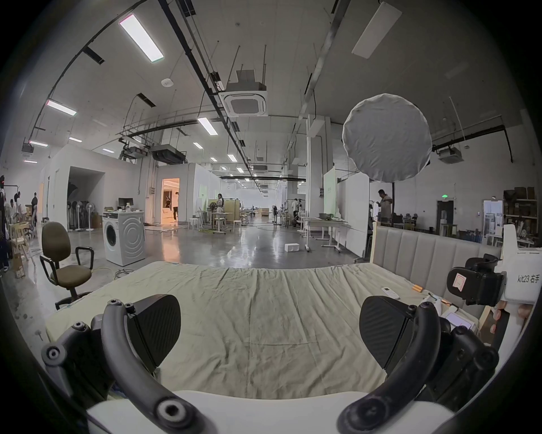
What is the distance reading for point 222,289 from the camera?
84.6 centimetres

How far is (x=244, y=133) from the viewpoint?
7.475 m

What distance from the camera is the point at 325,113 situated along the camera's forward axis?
221.11 inches

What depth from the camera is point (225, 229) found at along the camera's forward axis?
20.110 ft

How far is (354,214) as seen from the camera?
3260 millimetres

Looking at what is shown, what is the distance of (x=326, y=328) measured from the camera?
1.729ft

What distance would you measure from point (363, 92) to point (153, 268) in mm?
6848

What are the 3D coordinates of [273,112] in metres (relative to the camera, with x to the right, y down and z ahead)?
(0.117, -4.483, 5.934)

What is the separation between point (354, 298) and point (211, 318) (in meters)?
0.731

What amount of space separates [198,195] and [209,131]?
3.330 metres

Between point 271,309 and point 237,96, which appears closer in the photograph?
point 271,309

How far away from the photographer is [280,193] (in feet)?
26.286

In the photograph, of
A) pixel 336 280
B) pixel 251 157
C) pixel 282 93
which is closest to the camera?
pixel 336 280

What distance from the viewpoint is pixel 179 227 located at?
6.090 metres

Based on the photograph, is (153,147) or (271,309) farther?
(153,147)

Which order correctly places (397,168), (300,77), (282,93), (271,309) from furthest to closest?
(282,93), (300,77), (397,168), (271,309)

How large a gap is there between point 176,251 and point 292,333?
136.52 inches

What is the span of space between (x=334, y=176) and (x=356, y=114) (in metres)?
3.145

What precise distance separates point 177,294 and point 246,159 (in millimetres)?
8223

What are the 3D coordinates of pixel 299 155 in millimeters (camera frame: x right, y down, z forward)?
(1380, -3085, 7509)

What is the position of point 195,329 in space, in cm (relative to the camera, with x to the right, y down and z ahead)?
(-29.3, 43.4, 47.7)

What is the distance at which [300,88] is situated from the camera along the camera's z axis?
437.1 cm
